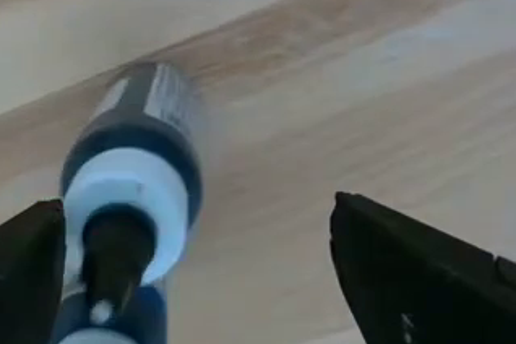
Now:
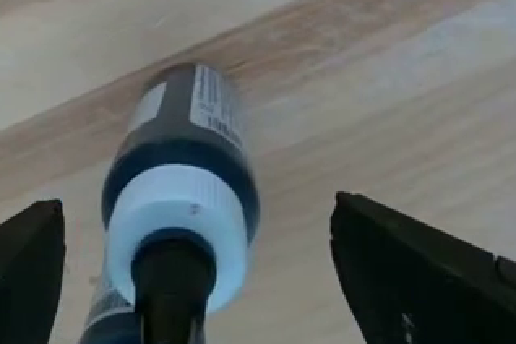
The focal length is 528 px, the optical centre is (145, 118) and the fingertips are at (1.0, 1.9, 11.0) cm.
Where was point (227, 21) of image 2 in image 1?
[198, 25]
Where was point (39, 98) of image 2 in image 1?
[20, 91]
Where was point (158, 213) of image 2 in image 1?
[107, 189]
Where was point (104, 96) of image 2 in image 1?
[81, 92]
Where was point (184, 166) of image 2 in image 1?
[134, 150]
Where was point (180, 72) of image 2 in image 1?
[142, 69]
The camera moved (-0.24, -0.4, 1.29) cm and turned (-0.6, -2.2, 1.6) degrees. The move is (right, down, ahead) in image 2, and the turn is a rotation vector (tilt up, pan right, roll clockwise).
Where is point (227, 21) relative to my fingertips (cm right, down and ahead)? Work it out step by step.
In image 1: (198, 25)
Lens distortion: small, but the point shifts too little to triangulate reliably
Depth ≈ 18.9 cm
Right of the camera = (x - centre x) * depth / focal length = (227 - 145) * 18.9 / 528 = 2.9 cm
Down from the camera = (y - centre y) * depth / focal length = (21 - 118) * 18.9 / 528 = -3.5 cm
From the fingertips = (right, down, depth) - fingertips = (2.9, -3.5, 18.9) - (1.0, 1.9, 11.0) = (1.9, -5.4, 7.9) cm
Would the fingertips close on that exact spot? no
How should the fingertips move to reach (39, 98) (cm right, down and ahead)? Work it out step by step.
In image 1: (20, 91)
Lens distortion: small
Without the rotation = (20, 91) rotated by (0.6, 2.2, -1.6) degrees = (40, 89)
Disparity in y = 89 - 98 = -9 px, too small to triangulate
Depth ≈ 20.4 cm
Right of the camera = (x - centre x) * depth / focal length = (39 - 145) * 20.4 / 528 = -4.1 cm
Down from the camera = (y - centre y) * depth / focal length = (98 - 118) * 20.4 / 528 = -0.8 cm
From the fingertips = (right, down, depth) - fingertips = (-4.1, -0.8, 20.4) - (1.0, 1.9, 11.0) = (-5.1, -2.7, 9.4) cm
Would the fingertips close on that exact spot? no
